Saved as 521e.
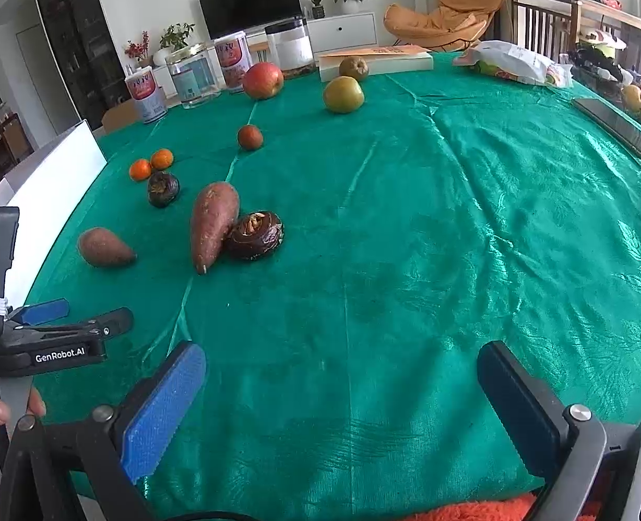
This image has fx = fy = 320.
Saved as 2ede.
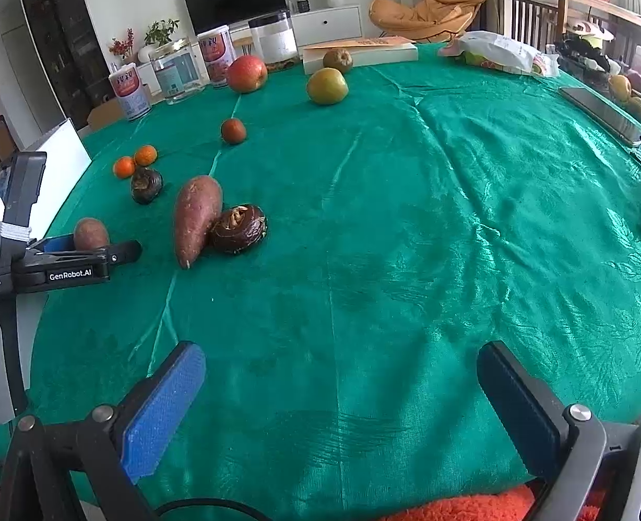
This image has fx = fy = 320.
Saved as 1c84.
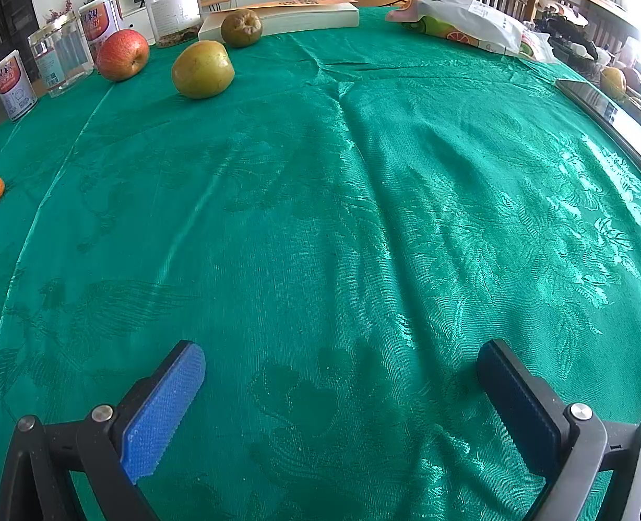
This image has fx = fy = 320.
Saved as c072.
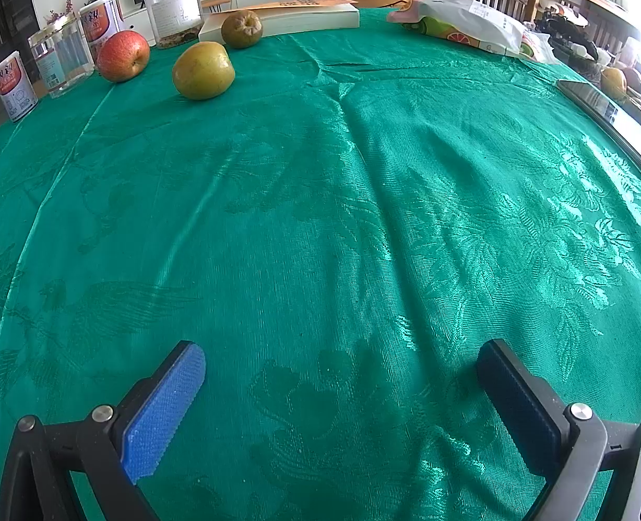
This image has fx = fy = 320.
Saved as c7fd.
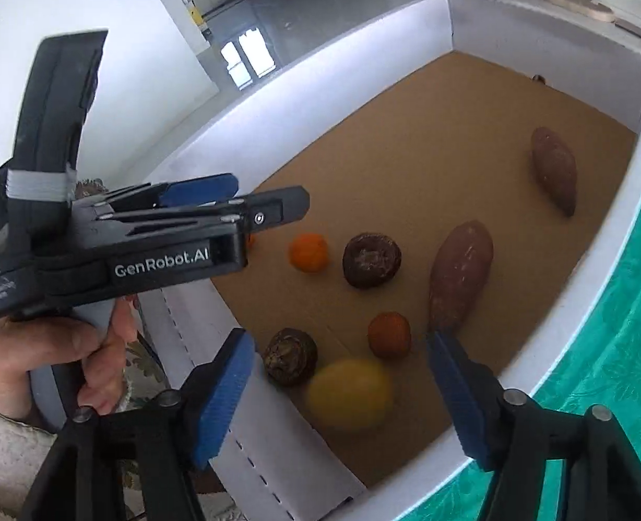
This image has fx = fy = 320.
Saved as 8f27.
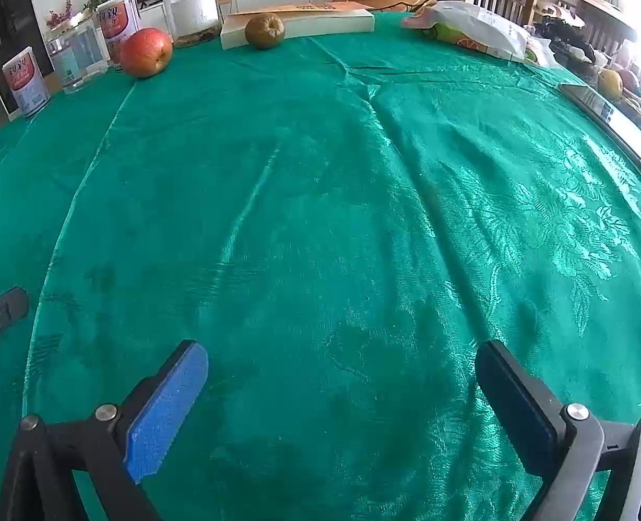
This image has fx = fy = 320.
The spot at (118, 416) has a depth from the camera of 0.065 m.
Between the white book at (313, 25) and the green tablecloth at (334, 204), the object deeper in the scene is the white book.
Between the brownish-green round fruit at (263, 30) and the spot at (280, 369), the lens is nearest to the spot at (280, 369).
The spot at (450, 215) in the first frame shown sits 0.235 m from the camera.
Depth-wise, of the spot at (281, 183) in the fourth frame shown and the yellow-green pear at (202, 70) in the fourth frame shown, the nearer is the spot at (281, 183) in the fourth frame shown.
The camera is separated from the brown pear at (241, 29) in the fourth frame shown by 0.282 m.
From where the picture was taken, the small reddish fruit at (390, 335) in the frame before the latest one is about 0.186 m away.
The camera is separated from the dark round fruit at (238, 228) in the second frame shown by 0.228 m.
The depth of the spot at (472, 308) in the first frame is 0.180 m.
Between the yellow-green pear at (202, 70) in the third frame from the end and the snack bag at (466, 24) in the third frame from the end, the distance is 0.298 m.
